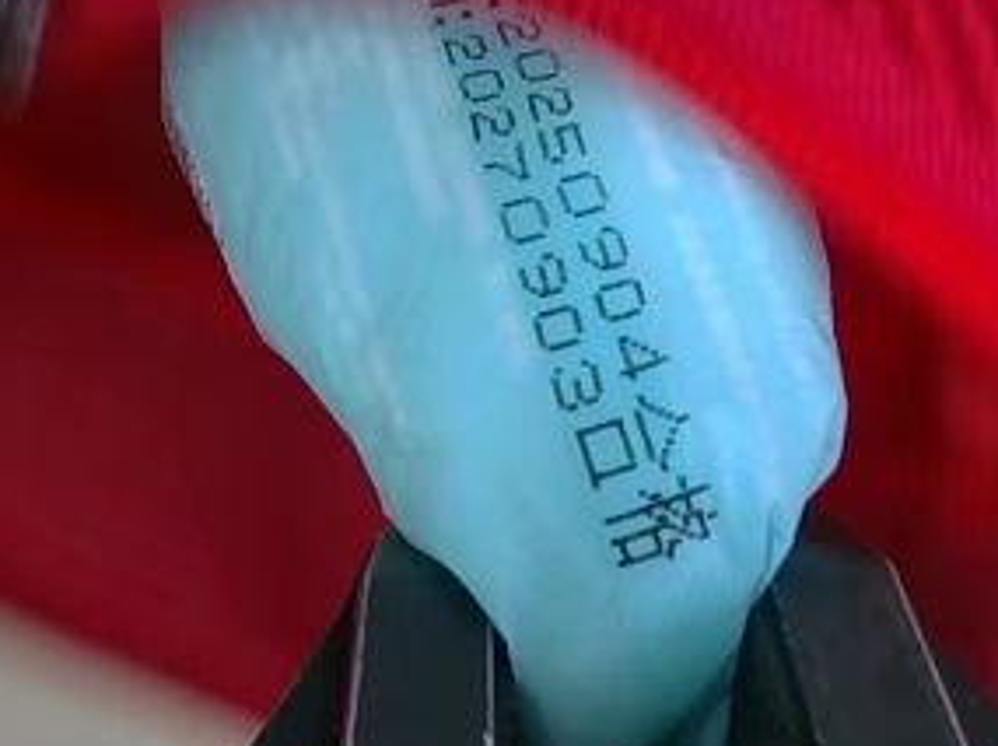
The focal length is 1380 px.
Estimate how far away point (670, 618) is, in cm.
7.2
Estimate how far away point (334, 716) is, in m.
0.067
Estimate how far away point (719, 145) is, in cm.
8.0
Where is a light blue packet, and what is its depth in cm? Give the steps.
Location: (523, 387)
Endpoints: (385, 512), (835, 327)
Span in pixels = sqrt((835 - 385)^2 + (512 - 327)^2) = 487 px
Actual span ≈ 2.8 cm
Distance from the camera = focal length * actual span / span in pixels = 1380 * 2.8 / 487 = 7.9 cm
